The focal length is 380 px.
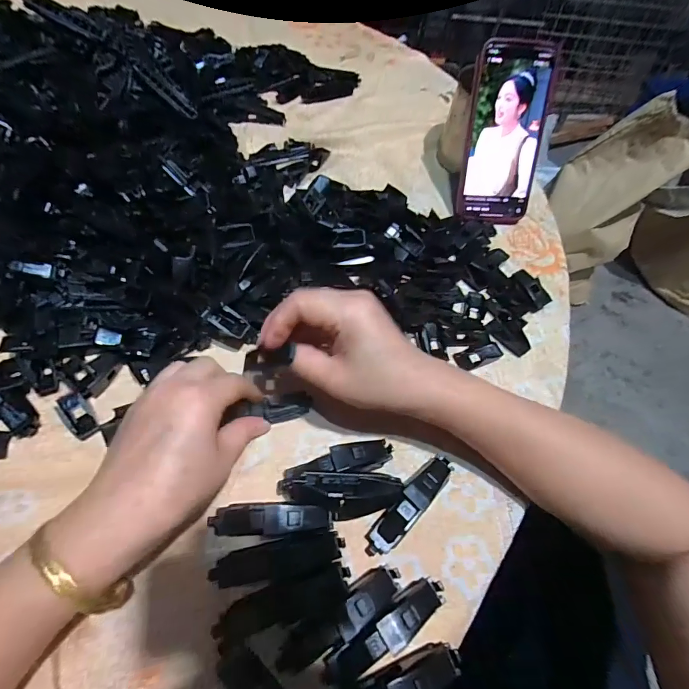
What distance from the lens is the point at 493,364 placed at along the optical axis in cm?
33.1

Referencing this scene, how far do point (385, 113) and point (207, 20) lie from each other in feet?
1.162

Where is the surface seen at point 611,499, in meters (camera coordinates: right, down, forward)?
(0.173, 0.101, 0.248)

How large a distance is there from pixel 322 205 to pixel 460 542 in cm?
32.3

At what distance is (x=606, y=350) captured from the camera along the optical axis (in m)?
1.299

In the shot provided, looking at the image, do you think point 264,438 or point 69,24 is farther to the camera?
point 69,24

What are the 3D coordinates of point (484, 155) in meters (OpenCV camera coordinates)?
(0.142, -0.193, 0.388)

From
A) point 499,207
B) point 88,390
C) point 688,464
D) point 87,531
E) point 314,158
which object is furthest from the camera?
point 688,464

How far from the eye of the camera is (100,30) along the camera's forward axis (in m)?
0.414

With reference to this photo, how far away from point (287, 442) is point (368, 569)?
0.101 meters

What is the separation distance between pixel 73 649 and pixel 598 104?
2.193 metres

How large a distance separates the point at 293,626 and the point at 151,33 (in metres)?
0.631

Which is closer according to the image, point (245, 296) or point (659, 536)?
point (659, 536)

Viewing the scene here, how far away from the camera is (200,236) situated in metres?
0.339

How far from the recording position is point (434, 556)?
0.255 meters

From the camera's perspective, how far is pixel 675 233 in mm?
1069

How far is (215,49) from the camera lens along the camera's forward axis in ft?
1.656

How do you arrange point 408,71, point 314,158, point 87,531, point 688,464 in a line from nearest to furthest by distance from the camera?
point 87,531
point 314,158
point 408,71
point 688,464

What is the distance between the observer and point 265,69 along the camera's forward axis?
50.7cm

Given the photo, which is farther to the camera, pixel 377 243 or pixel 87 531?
pixel 377 243

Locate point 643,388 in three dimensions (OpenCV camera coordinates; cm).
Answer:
(96.0, 14.2, 122.4)

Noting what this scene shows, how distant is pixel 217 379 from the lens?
0.813 ft

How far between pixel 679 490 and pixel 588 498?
6.2 centimetres
